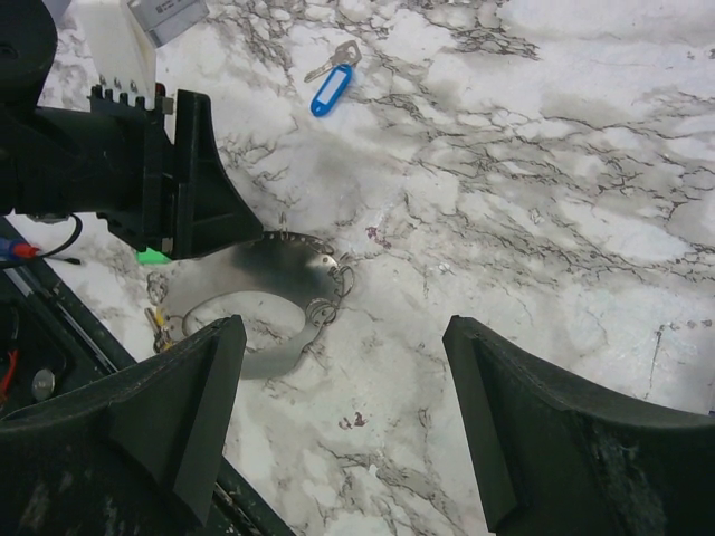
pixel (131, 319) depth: 40 centimetres
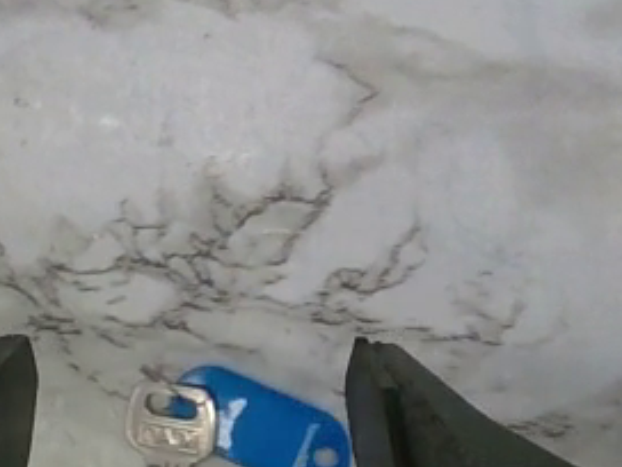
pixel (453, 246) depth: 23 centimetres
